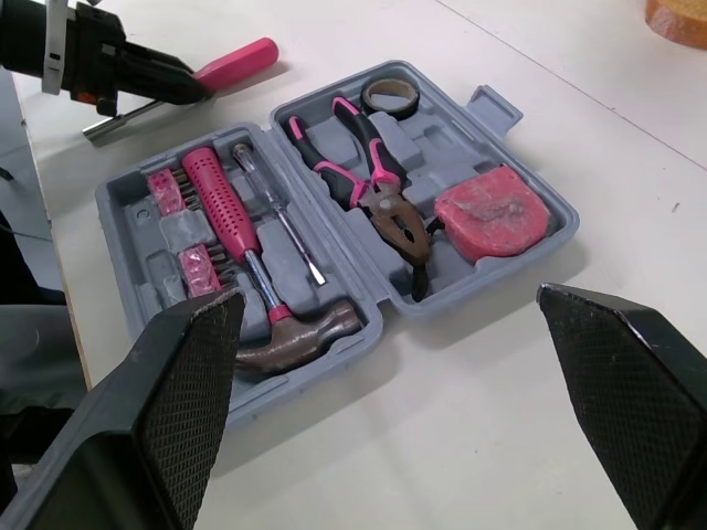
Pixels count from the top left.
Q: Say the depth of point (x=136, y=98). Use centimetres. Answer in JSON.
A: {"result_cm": 37.8}
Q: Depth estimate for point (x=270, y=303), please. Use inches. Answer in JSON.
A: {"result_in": 9.4}
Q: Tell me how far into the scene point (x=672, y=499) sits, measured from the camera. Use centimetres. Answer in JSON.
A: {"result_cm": 6.1}
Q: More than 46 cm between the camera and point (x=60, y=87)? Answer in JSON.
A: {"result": false}
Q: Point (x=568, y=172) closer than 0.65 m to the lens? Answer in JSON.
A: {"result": true}
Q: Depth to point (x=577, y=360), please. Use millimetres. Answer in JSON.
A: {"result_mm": 87}
